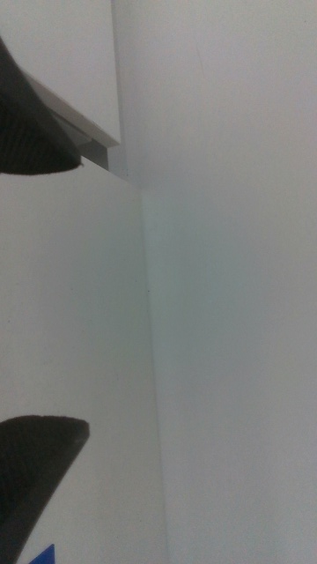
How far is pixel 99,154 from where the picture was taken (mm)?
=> 638 millimeters
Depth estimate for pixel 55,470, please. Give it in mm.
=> 93 millimeters
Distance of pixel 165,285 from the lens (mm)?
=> 654 millimeters
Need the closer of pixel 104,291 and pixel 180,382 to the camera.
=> pixel 104,291
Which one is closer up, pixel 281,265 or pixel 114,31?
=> pixel 281,265
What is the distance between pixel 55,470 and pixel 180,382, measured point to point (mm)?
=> 559 millimeters
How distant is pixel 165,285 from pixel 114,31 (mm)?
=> 462 millimeters
